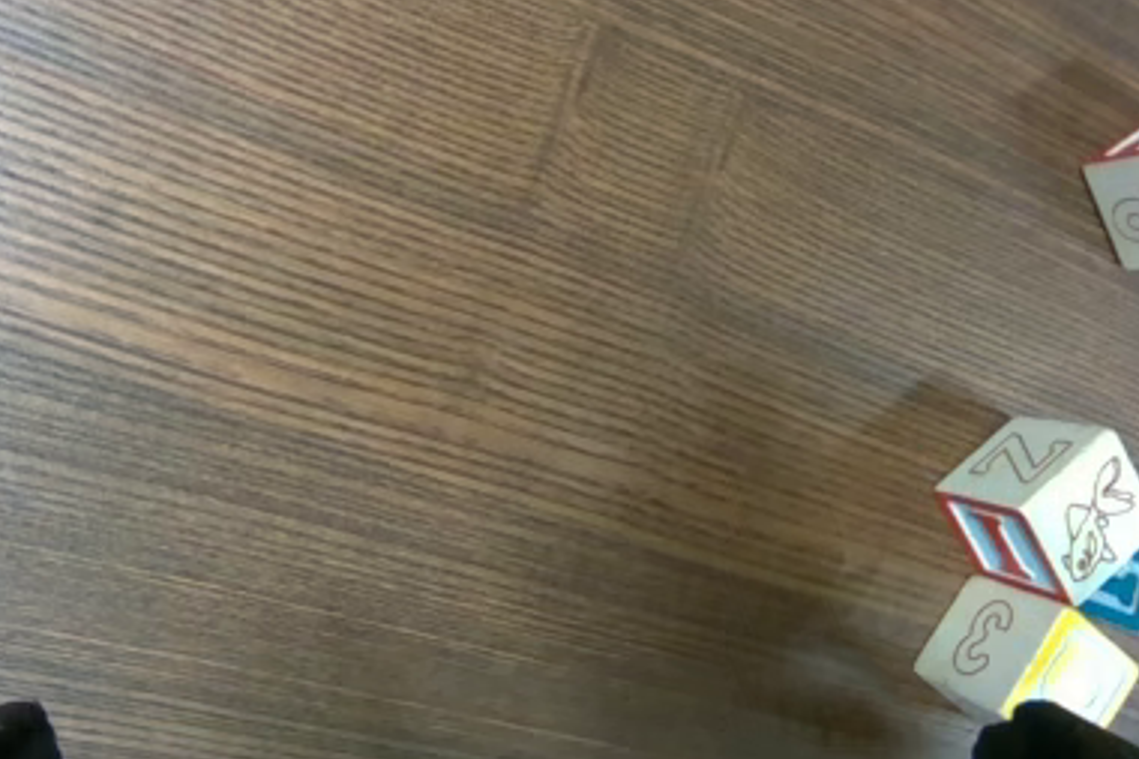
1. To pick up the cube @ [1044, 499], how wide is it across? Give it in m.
The real-world width of the cube @ [1044, 499] is close to 0.042m.
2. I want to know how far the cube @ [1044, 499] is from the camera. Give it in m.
The depth of the cube @ [1044, 499] is 0.211m.
